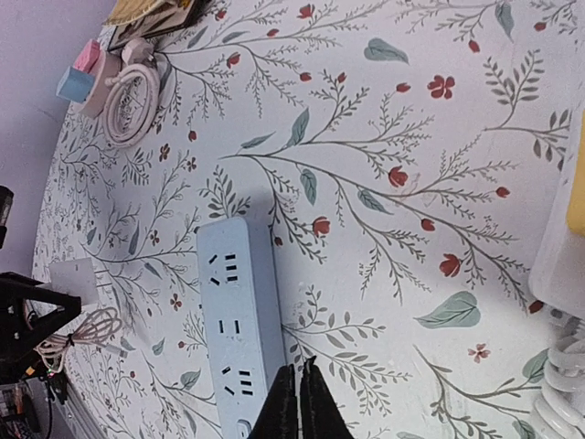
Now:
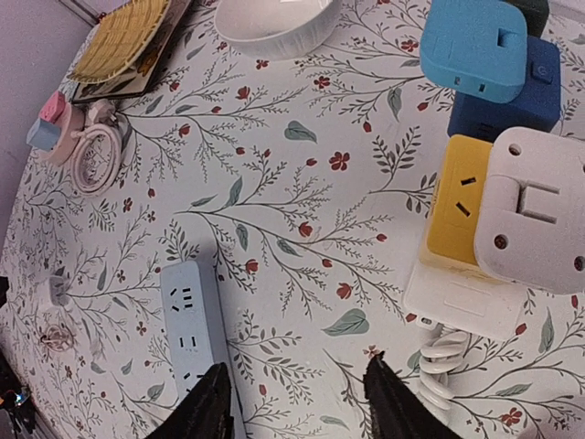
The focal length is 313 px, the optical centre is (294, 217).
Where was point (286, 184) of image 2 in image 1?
[370, 115]
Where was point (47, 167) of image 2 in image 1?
[83, 122]
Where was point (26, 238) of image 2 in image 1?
[60, 198]
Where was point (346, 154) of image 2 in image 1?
[450, 78]
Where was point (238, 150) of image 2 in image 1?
[302, 76]
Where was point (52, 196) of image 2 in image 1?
[86, 151]
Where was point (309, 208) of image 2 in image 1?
[403, 147]
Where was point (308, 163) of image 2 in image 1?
[399, 88]
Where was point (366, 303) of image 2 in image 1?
[480, 284]
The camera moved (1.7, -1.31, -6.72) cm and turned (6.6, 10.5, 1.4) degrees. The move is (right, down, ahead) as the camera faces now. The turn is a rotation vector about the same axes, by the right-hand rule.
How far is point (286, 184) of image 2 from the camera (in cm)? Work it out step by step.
Same point in image 1: (370, 115)
Lens distortion: too large to triangulate
Depth by eye ≈ 25.4 cm
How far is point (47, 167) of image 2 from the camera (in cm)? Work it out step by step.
Same point in image 1: (83, 122)
Lens distortion: too large to triangulate
Depth by eye ≈ 41.5 cm
